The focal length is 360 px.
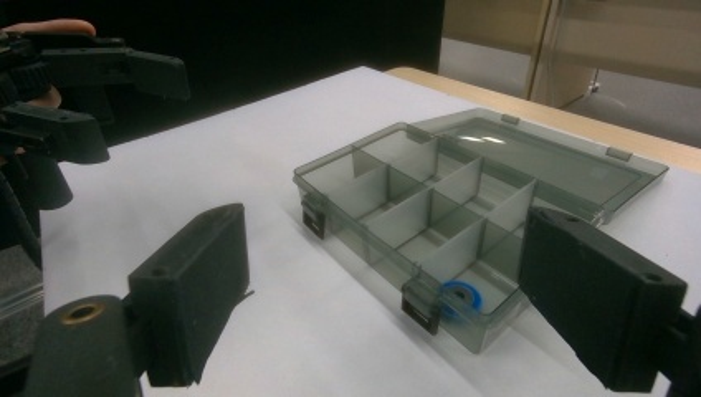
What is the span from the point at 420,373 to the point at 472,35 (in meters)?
1.889

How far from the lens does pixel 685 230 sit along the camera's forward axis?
0.272 m

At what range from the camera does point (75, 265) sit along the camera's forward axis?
0.965 ft

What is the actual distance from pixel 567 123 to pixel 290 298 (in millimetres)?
419

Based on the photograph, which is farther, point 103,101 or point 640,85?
point 640,85

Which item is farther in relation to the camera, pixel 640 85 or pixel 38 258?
pixel 640 85

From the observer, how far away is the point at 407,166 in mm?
322

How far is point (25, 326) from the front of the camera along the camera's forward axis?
1045 millimetres

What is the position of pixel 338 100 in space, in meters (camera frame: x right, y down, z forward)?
(-0.017, -0.146, 0.533)

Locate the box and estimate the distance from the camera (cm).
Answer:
[430,199], 27.4 cm

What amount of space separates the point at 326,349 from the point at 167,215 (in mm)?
213

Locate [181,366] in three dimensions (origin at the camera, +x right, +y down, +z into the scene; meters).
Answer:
(-0.029, 0.029, 0.062)

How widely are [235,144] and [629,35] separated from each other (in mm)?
1352

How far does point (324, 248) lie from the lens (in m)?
0.287

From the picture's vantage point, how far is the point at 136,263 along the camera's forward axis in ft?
0.950

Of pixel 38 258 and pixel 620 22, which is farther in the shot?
pixel 620 22

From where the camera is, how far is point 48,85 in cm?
22.3

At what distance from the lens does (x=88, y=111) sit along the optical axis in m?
0.242
